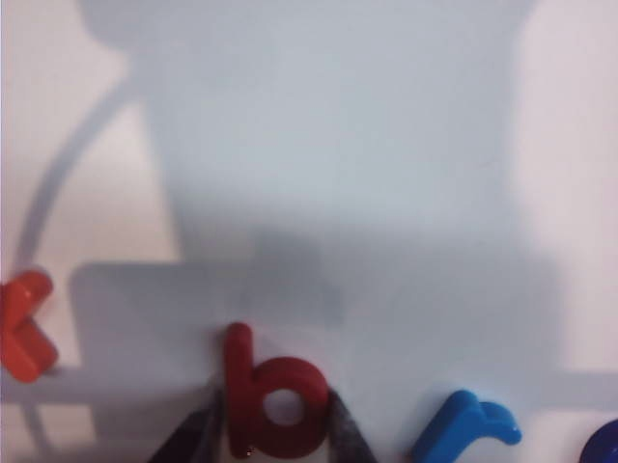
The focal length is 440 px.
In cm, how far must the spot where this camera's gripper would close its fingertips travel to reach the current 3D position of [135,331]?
3.4

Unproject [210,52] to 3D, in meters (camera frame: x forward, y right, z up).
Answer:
(0.078, -0.018, 0.031)

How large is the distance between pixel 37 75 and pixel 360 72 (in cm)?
5.8

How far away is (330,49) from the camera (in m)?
0.078

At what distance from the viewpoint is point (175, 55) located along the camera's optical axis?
7.8cm

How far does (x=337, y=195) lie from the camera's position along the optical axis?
86 mm

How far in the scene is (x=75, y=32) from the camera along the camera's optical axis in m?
0.077

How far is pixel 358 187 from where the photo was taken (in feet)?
0.282

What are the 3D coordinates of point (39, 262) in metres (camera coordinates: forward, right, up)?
(0.091, -0.057, -0.007)

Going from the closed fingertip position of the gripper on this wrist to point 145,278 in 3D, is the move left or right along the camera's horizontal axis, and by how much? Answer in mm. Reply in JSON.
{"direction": "left", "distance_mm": 27}

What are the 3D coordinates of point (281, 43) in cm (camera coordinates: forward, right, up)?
(7.7, -0.6, 3.3)

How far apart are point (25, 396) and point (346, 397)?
7.5cm

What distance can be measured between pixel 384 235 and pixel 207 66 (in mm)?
47

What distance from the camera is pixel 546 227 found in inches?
3.49

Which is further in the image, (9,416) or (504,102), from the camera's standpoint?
(9,416)

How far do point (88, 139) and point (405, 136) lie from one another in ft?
0.195

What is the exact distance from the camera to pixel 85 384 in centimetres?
10.1

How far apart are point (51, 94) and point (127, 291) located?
0.134 feet

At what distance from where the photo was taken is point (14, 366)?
0.302 feet

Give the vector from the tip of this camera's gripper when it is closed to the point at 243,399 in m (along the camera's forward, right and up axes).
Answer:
(0.001, -0.007, 0.000)

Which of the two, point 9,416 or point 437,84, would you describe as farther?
point 9,416

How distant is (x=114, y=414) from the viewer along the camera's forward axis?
0.104 m

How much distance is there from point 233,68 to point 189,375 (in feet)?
0.220

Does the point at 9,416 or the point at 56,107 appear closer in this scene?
the point at 56,107
